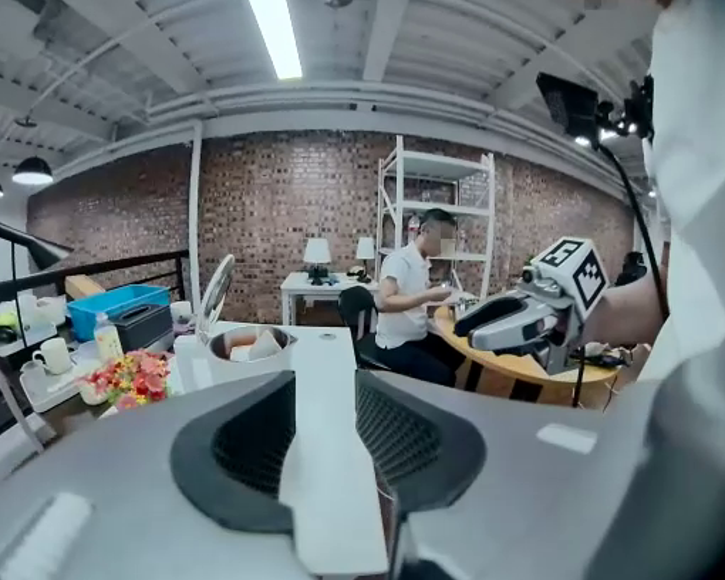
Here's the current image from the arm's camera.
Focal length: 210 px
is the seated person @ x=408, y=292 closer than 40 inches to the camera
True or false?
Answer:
False.
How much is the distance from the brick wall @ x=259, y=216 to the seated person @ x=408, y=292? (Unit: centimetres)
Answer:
Roughly 193 centimetres.
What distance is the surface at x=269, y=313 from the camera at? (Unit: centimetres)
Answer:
Roughly 247 centimetres.
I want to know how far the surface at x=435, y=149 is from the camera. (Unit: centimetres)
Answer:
Roughly 231 centimetres.
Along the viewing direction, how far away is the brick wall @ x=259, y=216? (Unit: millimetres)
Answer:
Roughly 2184 millimetres.
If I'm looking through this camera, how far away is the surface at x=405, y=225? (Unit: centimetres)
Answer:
Roughly 222 centimetres.
